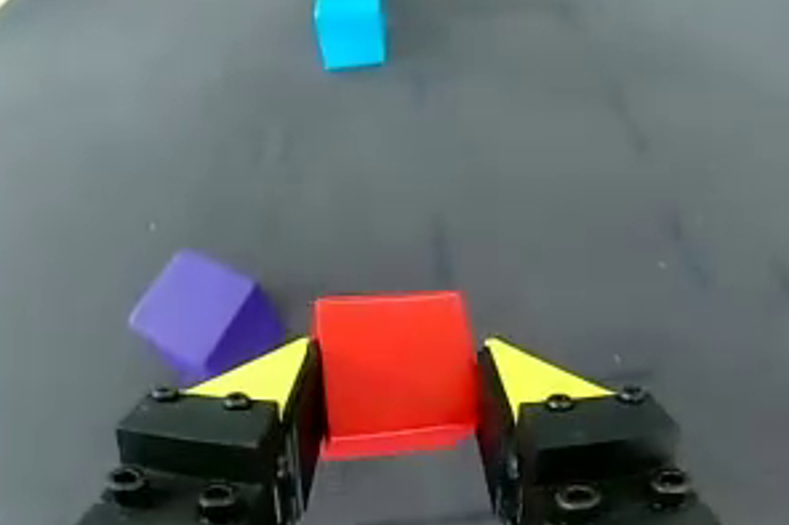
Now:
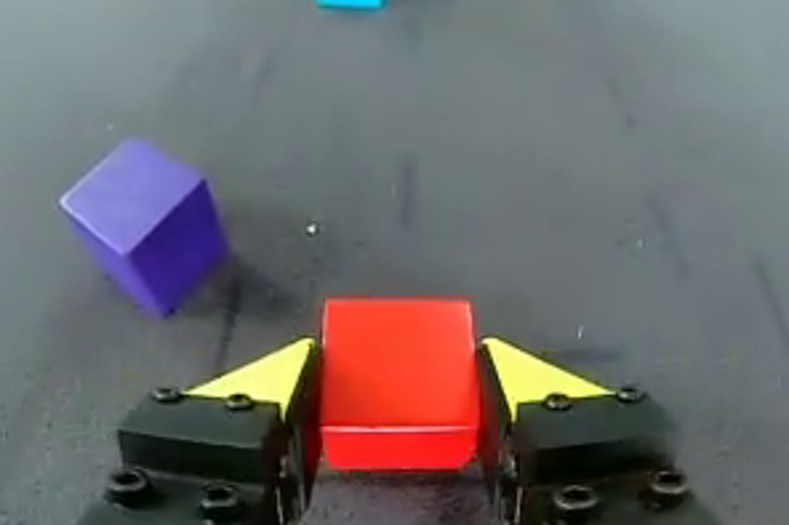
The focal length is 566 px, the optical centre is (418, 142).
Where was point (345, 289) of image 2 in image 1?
hidden
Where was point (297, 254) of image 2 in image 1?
hidden
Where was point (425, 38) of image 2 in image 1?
[432, 88]
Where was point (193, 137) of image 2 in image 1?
[232, 225]
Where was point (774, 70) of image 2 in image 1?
[771, 56]
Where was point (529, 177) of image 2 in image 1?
[550, 215]
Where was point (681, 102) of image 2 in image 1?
[684, 110]
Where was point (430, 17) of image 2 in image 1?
[434, 64]
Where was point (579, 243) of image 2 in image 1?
[605, 273]
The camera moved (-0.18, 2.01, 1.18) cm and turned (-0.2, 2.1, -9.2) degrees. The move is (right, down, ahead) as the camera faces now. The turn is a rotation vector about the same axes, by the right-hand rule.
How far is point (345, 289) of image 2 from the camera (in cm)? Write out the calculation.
Match in image 1: hidden, so can't triangulate
Estimated depth: about 14.8 cm
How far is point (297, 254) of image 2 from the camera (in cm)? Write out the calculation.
Match in image 1: hidden, so can't triangulate
Estimated depth: about 15.6 cm
